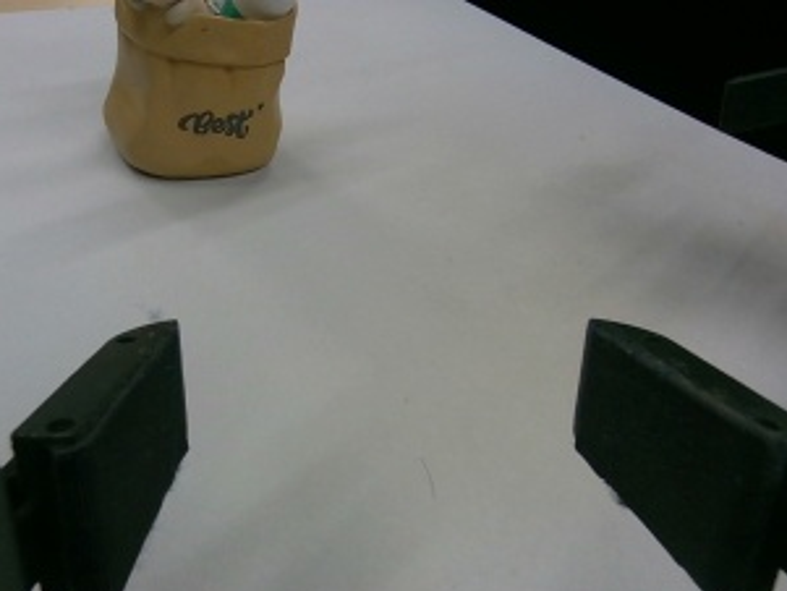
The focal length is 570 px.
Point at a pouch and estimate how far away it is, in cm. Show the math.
Location: (192, 116)
Opposite edges: (112, 87), (279, 95)
Size in pixels = √((279 − 112)² + (95 − 87)²) = 167 px
Physical size ≈ 7.4 cm
Distance = focal length × physical size / size in pixels = 570 × 7.4 / 167 = 25.3 cm
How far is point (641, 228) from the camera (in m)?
0.34
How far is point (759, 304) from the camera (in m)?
0.31
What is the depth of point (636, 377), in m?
0.09
